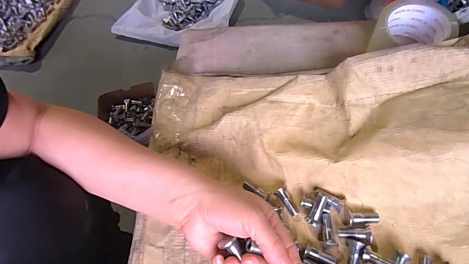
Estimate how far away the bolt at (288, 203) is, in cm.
32.9
